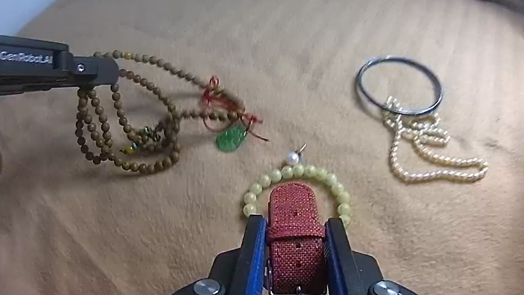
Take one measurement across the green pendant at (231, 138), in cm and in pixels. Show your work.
Physical size ~ 2.4 cm
Endpoints: (218, 147), (246, 129)
Apparent size = sqrt((246 - 218)**2 + (147 - 129)**2) = 33 px
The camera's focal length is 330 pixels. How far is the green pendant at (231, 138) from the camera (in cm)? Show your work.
Distance from the camera = focal length * physical size / apparent size = 330 * 2.4 / 33 = 24.0 cm
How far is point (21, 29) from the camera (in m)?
0.364
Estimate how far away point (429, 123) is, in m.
0.235
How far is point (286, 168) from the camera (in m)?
0.213
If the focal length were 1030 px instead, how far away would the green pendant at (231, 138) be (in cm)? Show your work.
Distance from the camera = focal length * physical size / apparent size = 1030 * 2.4 / 33 = 74.9 cm
